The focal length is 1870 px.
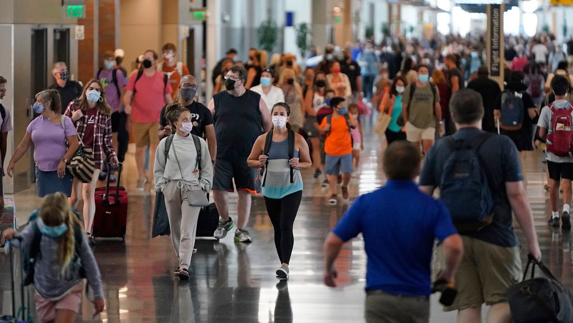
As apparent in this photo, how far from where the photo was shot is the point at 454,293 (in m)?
8.92

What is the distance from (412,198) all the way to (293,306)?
6.21 metres

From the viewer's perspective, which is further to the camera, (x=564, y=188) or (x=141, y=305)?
(x=564, y=188)

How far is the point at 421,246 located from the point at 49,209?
2539mm

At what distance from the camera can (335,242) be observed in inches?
340

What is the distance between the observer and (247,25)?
6825 centimetres

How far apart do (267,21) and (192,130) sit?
50.0m

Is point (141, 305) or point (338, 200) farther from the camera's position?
point (338, 200)

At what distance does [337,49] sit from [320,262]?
47.7 metres

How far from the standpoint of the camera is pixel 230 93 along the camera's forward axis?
19250 millimetres

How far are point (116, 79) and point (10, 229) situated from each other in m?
18.7

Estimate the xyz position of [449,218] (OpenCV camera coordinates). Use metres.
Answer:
(0.75, 0.26, 8.60)

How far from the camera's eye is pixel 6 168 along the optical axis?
24609 mm

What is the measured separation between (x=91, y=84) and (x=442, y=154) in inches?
377

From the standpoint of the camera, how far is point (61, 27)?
102 feet

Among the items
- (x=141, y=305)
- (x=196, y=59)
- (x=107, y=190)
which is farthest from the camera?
(x=196, y=59)

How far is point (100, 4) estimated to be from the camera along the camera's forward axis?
38094mm

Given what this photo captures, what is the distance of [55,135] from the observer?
58.0ft

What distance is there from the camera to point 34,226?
10.4m

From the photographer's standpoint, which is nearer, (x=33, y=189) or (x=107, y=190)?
(x=107, y=190)

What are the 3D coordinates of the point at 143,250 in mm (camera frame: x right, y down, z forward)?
(-1461, 915, 19125)

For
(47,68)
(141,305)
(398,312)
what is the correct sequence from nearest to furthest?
1. (398,312)
2. (141,305)
3. (47,68)

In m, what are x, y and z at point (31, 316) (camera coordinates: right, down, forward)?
(-1.92, 1.17, 14.08)
